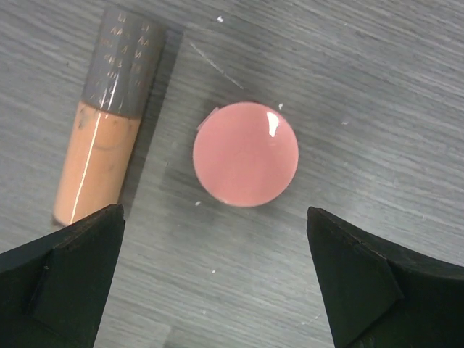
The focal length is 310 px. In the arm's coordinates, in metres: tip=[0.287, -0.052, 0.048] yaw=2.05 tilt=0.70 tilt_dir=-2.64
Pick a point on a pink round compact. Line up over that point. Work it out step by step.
Pink round compact: pixel (246, 154)
Where the gripper would land: (215, 202)
Gap right in the image ≈ 0.016 m
Gap up in the image ≈ 0.027 m
Image right, in the arm's axes = (cos(yaw), sin(yaw)) = (cos(2.05), sin(2.05)) = (-0.461, 0.887)
Image up, in the arm's axes = (-sin(yaw), cos(yaw)) = (-0.887, -0.461)
Move = gap right × image right + gap up × image up = 0.016 × (-0.461, 0.887) + 0.027 × (-0.887, -0.461) = (-0.031, 0.002) m
Target = tip + move = (0.287, -0.052) + (-0.031, 0.002) = (0.256, -0.050) m
Distance to move = √((-0.031)² + 0.002²) = 0.031 m
Lined up before the move (within 0.02 m)? 0.031 ≥ 0.02, so no
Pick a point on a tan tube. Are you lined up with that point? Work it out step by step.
Tan tube: pixel (104, 145)
Where the gripper would land: (215, 202)
Gap right in the image ≈ -0.055 m
Gap up in the image ≈ 0.032 m
Image right, in the arm's axes = (cos(yaw), sin(yaw)) = (cos(2.05), sin(2.05)) = (-0.461, 0.887)
Image up, in the arm's axes = (-sin(yaw), cos(yaw)) = (-0.887, -0.461)
Move = gap right × image right + gap up × image up = -0.055 × (-0.461, 0.887) + 0.032 × (-0.887, -0.461) = (-0.003, -0.064) m
Target = tip + move = (0.287, -0.052) + (-0.003, -0.064) = (0.284, -0.116) m
Distance to move = √((-0.003)² + (-0.064)²) = 0.064 m
Lined up (within 0.02 m)? 0.064 ≥ 0.02, so no
